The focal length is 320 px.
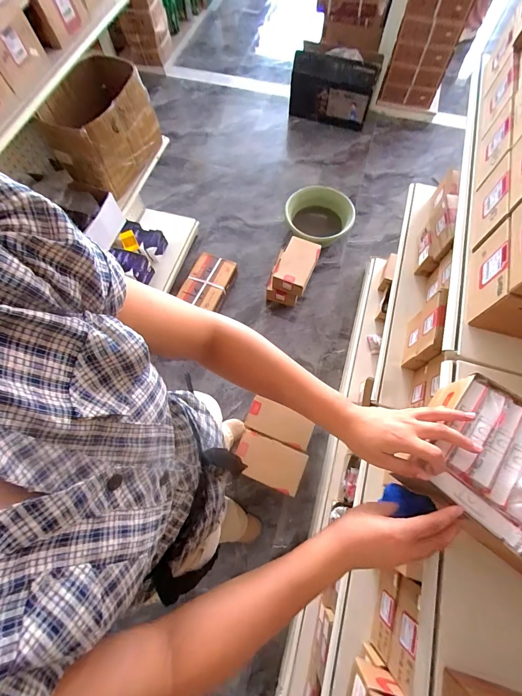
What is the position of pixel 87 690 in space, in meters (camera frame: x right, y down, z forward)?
(-0.133, 0.262, 0.243)

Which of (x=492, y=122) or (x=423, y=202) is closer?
(x=492, y=122)

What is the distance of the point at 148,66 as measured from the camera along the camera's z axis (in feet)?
7.11

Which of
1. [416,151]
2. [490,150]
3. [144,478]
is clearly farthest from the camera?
[416,151]

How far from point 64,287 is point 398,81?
2.71 metres

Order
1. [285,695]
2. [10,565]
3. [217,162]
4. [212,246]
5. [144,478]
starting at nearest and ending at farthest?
[10,565]
[144,478]
[285,695]
[212,246]
[217,162]

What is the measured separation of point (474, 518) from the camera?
364 mm

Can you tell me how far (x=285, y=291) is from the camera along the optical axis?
156.5cm

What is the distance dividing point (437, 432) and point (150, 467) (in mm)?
319

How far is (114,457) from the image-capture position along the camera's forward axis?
249 millimetres

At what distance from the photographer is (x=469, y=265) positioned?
1.954 feet

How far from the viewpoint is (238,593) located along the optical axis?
351mm

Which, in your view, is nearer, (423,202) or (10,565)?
(10,565)

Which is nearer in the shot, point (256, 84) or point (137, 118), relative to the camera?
point (137, 118)

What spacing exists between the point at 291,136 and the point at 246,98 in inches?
17.88

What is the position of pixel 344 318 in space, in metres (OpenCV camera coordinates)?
(0.440, -0.155, 1.669)

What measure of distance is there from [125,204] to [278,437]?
3.602ft

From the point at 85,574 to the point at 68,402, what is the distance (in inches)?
4.41

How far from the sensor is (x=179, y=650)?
31.1 cm

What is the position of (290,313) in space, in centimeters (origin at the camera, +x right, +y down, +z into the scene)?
(15.1, -17.7, 165.4)

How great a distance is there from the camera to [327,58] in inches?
74.34

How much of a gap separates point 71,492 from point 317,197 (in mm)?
1852

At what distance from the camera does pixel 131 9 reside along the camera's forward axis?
1.92 meters
